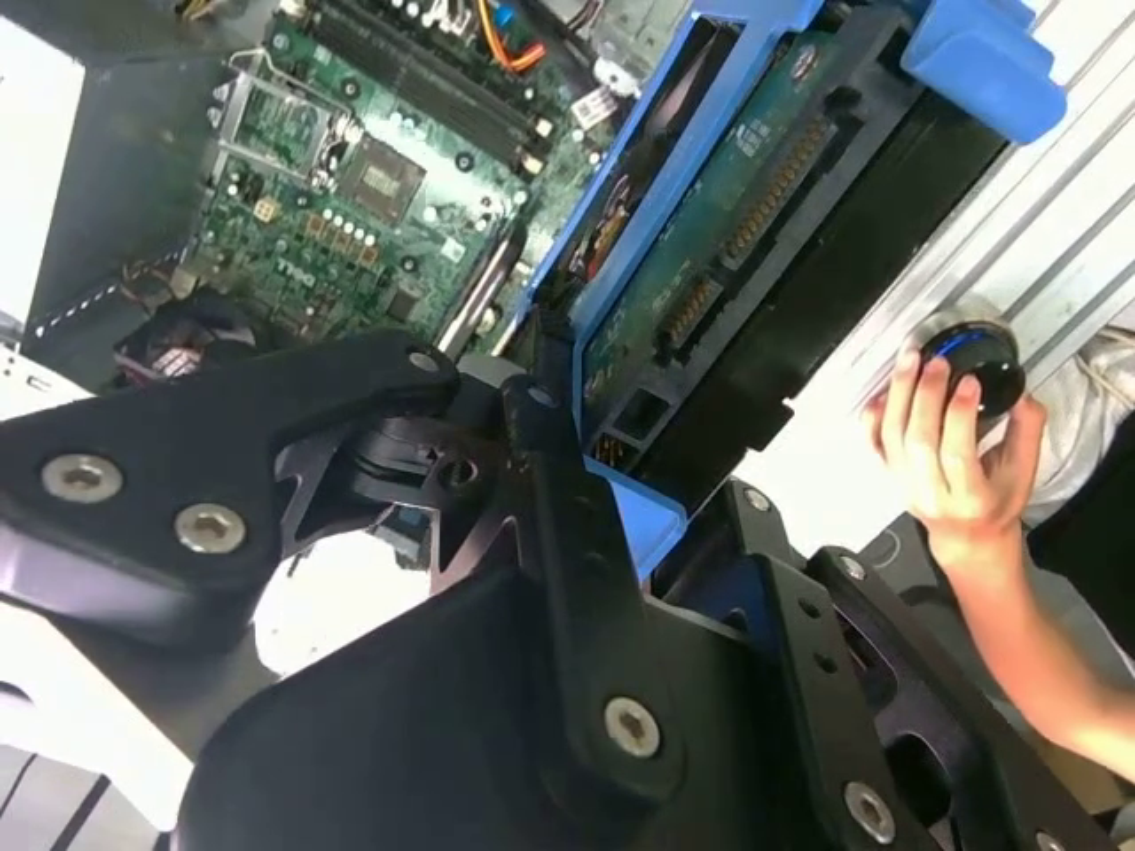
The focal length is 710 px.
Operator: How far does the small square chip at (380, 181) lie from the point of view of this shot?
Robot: The camera is separated from the small square chip at (380, 181) by 0.422 meters.
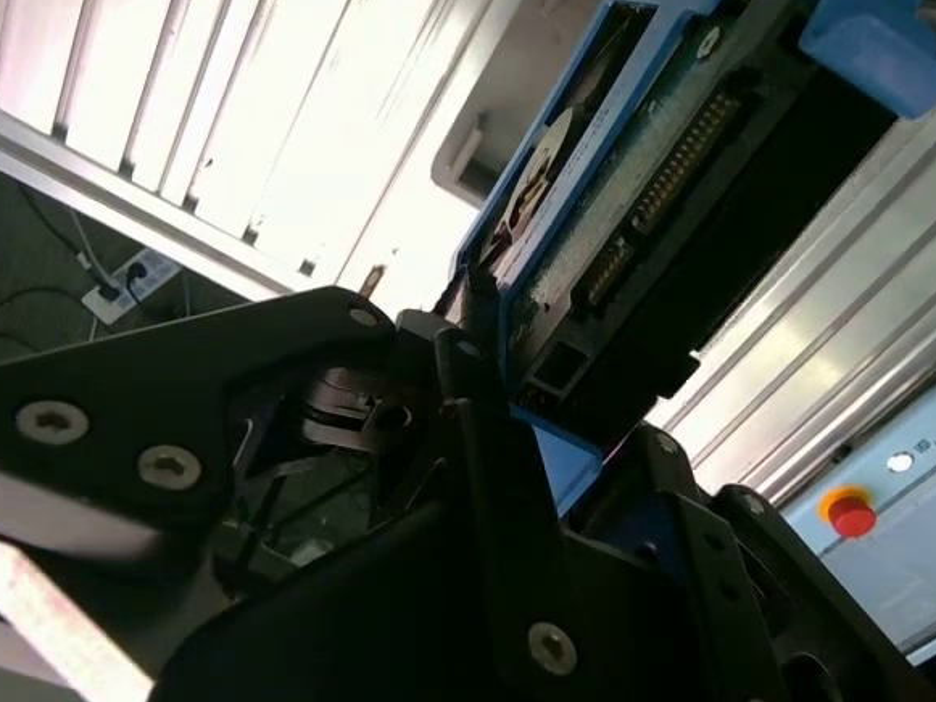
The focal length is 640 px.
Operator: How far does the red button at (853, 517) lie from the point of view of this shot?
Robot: The camera is separated from the red button at (853, 517) by 0.449 meters.
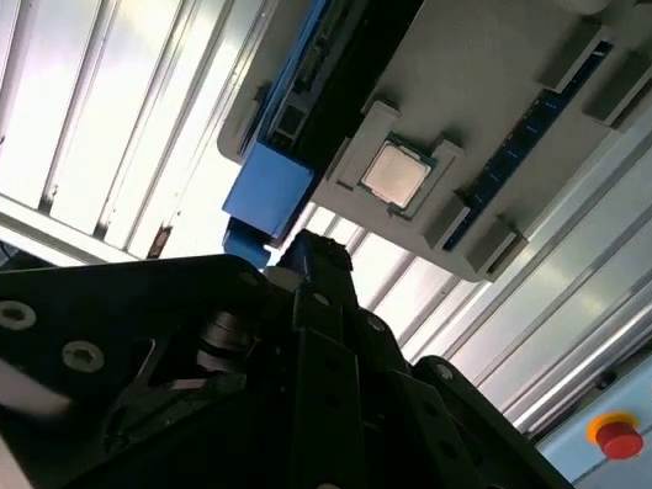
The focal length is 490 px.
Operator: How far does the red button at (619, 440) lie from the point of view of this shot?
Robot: The camera is separated from the red button at (619, 440) by 0.365 meters.
